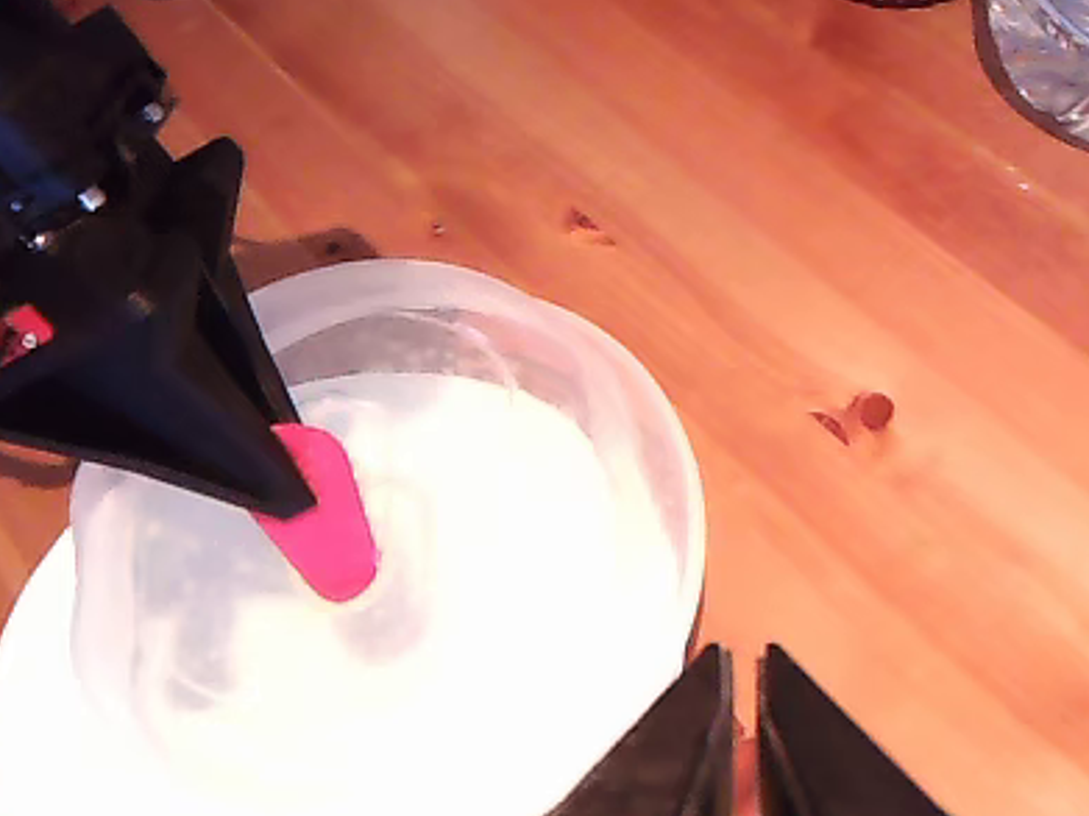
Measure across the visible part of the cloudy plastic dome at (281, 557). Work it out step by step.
Actual span ≈ 18.8 cm
Edges: (74, 640), (666, 403)
Span in the image = √((666 − 74)² + (640 − 403)²) = 638 px
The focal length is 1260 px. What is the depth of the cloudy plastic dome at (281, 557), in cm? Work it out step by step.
Depth = focal length × actual span ÷ span in the image = 1260 × 18.8 ÷ 638 = 37.1 cm
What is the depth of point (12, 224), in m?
0.253
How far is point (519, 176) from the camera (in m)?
0.524
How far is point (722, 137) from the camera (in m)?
0.537
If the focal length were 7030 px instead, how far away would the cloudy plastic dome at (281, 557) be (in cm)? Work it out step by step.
Depth = focal length × actual span ÷ span in the image = 7030 × 18.8 ÷ 638 = 207.2 cm
